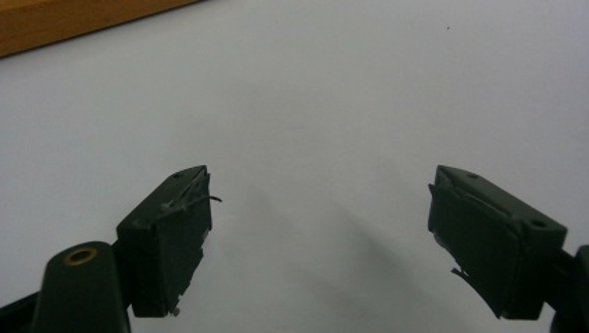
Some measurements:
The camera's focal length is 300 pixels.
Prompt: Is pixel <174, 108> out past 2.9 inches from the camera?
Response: yep

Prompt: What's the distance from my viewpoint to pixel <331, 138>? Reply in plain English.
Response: Pixel <331, 138> lies at roughly 0.146 metres from the camera.

